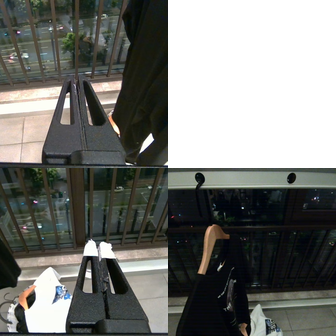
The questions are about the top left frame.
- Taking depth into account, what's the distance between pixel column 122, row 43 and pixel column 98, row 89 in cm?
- 37.2 centimeters.
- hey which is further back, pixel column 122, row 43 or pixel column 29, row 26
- Pixel column 122, row 43.
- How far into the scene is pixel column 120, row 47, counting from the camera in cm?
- 110.6 centimeters.
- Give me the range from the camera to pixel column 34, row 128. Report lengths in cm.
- 124.5 centimeters.
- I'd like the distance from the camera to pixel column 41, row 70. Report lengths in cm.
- 108.6 centimeters.
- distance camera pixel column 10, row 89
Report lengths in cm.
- 113.0 centimeters.
